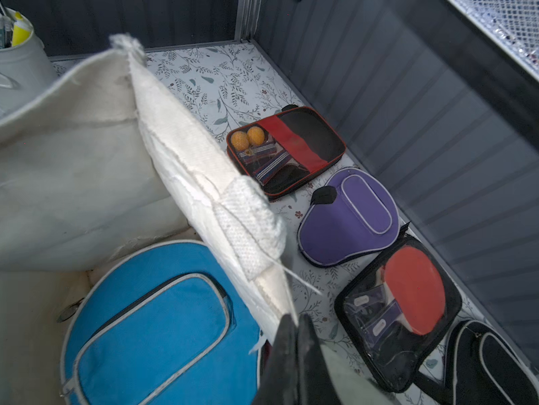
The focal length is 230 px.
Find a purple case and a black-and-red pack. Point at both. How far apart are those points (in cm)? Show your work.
Purple case: at (350, 221), depth ≈ 49.6 cm
Black-and-red pack: at (285, 148), depth ≈ 50.6 cm
Difference across the image ≈ 20.8 cm
Depth difference = 50.6 - 49.6 = 1.0 cm
Total distance = sqrt(difference across the image^2 + depth difference^2) = sqrt(20.8^2 + 1.0^2) = 20.8 cm
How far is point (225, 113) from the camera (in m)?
0.54
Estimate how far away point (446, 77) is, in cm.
42.5
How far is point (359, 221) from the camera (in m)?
0.50
